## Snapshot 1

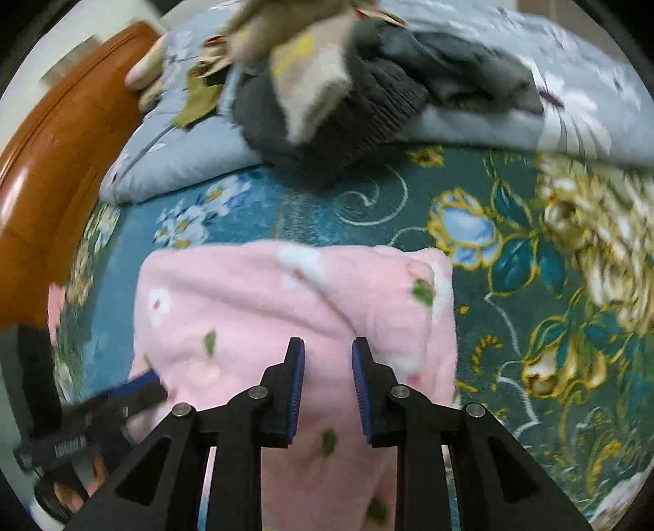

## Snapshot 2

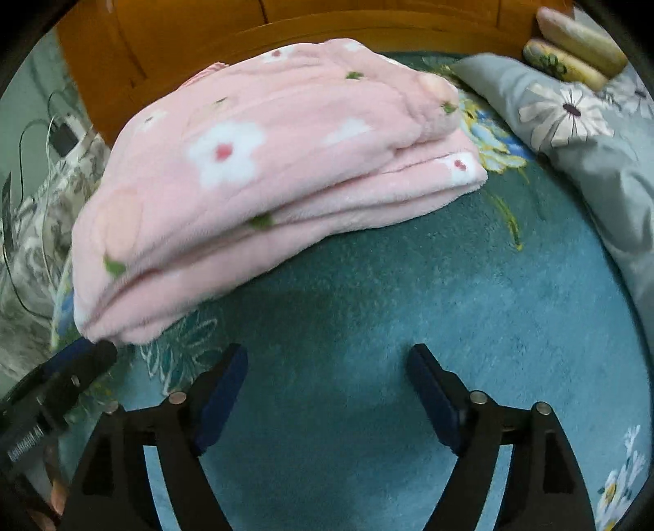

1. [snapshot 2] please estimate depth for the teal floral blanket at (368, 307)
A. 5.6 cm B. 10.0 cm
B
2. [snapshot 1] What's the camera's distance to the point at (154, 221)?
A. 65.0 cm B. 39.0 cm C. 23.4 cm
B
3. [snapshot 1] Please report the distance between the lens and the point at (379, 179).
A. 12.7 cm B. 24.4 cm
B
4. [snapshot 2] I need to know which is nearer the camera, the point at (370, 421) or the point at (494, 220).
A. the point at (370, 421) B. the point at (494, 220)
A
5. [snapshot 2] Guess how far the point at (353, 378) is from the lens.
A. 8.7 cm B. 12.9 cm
A
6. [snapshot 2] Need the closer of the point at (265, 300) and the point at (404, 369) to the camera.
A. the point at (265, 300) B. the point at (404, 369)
B
